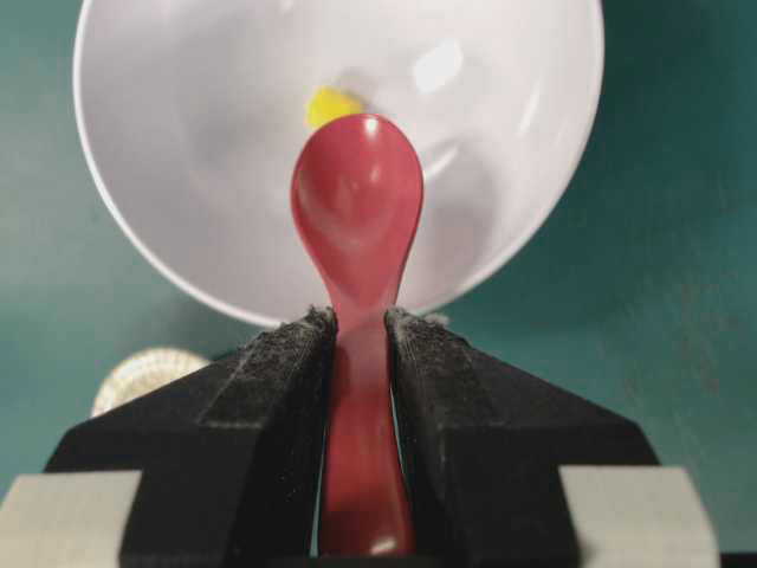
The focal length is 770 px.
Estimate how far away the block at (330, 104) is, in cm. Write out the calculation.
Physical size ~ 1.6 cm
Endpoints: (306, 113), (352, 96)
Size in pixels = sqrt((352 - 306)**2 + (113 - 96)**2) = 49 px
Depth = focal length * physical size / size in pixels = 770 * 1.6 / 49 = 25.1 cm
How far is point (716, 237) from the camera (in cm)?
25.2
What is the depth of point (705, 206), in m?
0.252
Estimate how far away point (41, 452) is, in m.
0.317
